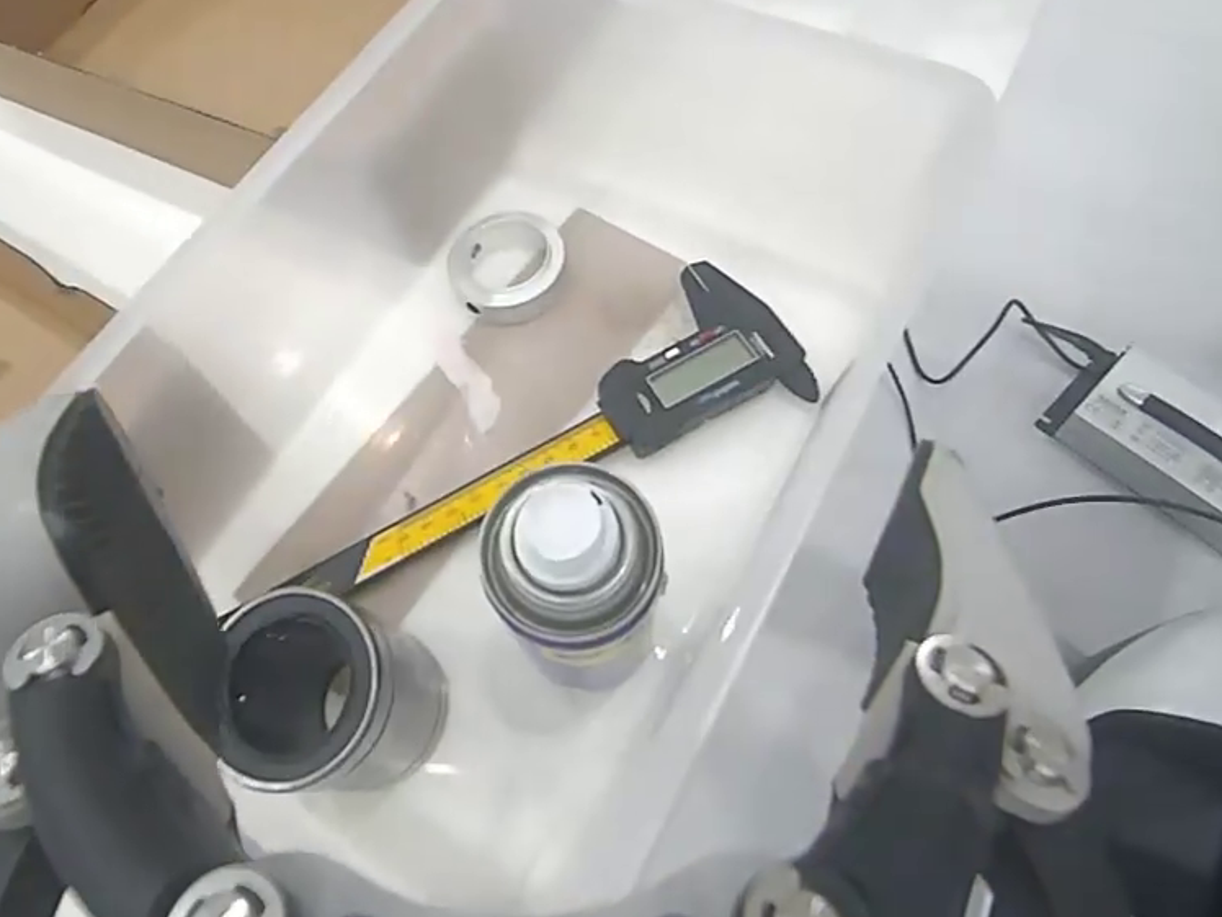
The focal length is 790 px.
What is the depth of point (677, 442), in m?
0.292
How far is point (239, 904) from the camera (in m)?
0.060
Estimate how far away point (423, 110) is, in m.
0.302
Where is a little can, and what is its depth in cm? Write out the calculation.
Position in the image: (569, 572)
Opposite edges: (482, 577), (665, 577)
Size in the image = 665 - 482 = 183 px
Physical size ≈ 4.1 cm
Depth = focal length × physical size / size in the image = 790 × 4.1 / 183 = 17.7 cm
